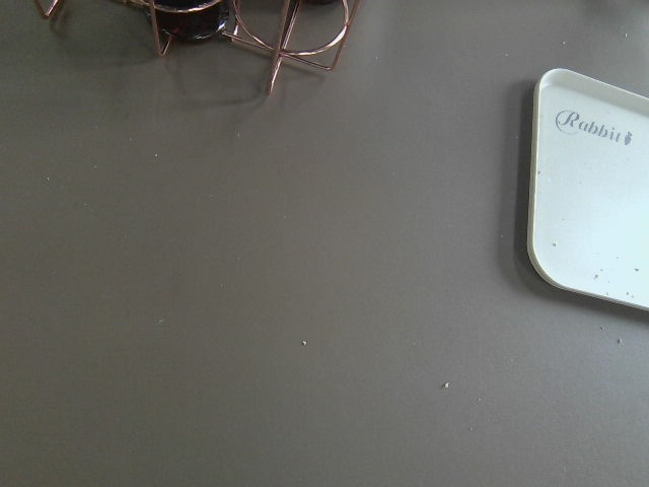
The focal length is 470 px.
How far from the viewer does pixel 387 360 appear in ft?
1.15

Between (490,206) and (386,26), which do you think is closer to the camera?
(490,206)

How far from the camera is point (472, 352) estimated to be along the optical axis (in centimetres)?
36.6

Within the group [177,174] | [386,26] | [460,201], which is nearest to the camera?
[177,174]

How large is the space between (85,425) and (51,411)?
0.02 meters

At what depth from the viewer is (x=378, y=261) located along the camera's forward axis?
0.37m

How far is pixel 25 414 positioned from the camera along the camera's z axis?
0.941ft

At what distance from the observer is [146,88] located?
36.5 cm

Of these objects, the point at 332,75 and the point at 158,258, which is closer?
the point at 158,258

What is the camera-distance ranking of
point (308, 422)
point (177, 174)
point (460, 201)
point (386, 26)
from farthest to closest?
point (386, 26) > point (460, 201) > point (177, 174) > point (308, 422)

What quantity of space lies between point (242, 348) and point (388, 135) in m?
0.21

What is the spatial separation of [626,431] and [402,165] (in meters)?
0.28

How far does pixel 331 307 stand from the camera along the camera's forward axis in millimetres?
350

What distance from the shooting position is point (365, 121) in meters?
0.40

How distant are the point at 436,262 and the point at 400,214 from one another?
48 millimetres

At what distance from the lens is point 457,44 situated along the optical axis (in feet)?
1.48

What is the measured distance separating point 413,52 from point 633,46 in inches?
10.58

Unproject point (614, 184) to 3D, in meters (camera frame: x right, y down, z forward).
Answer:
(0.274, -0.059, 0.446)

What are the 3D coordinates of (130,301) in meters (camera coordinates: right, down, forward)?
(-0.132, 0.038, 0.319)

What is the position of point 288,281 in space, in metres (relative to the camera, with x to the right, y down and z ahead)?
(-0.027, 0.026, 0.348)

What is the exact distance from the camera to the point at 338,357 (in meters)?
0.34

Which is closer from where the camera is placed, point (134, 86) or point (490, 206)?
point (134, 86)

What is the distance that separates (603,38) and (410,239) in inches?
13.41
